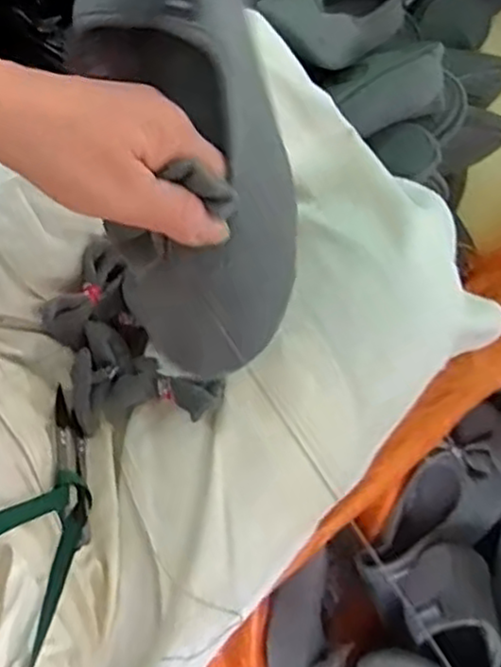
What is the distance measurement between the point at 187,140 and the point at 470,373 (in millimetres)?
527

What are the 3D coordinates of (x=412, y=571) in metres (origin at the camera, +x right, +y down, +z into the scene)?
(0.152, 0.224, 0.800)

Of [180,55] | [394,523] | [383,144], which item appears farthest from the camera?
[394,523]

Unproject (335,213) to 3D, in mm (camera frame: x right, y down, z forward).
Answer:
(55, -83, 477)

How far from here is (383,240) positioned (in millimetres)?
479

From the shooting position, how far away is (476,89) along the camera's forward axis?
0.83 metres

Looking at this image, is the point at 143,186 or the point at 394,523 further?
the point at 394,523

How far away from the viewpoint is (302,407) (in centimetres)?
45.4

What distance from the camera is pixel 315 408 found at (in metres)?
0.46

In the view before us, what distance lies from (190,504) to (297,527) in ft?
0.26

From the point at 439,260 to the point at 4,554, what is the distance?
12.60 inches

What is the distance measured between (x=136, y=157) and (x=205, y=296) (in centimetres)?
8.6

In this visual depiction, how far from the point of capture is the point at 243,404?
44.2 cm

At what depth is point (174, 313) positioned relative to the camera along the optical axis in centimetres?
35.1

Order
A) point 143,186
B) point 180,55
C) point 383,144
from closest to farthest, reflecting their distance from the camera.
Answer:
1. point 143,186
2. point 180,55
3. point 383,144

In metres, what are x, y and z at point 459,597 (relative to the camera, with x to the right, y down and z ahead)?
(0.187, 0.235, 0.768)

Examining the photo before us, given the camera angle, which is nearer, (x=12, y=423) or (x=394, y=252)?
(x=12, y=423)

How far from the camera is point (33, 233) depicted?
17.17 inches

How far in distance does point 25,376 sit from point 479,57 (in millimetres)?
622

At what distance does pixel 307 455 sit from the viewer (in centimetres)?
46.5

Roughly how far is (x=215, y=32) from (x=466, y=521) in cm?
65.3

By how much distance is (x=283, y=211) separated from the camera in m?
0.34

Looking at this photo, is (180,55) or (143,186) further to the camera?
(180,55)
